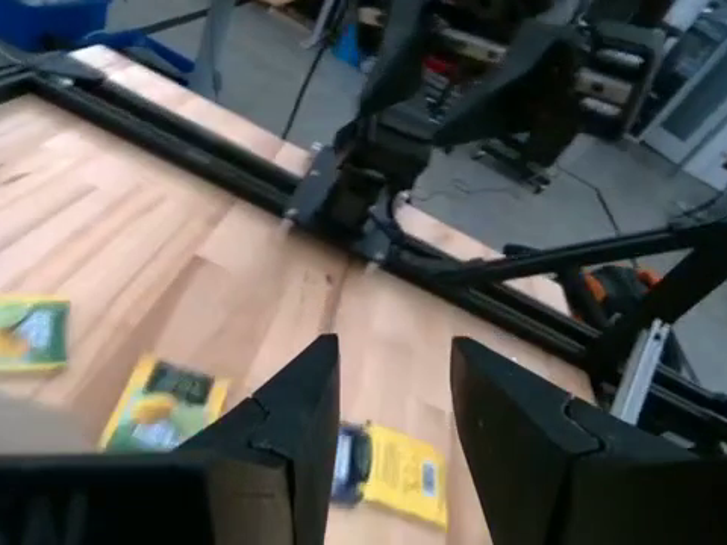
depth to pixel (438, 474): 39.4 cm
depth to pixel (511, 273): 55.3 cm
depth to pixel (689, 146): 505.6 cm
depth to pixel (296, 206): 54.7 cm
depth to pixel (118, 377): 33.1 cm
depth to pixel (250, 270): 47.0 cm
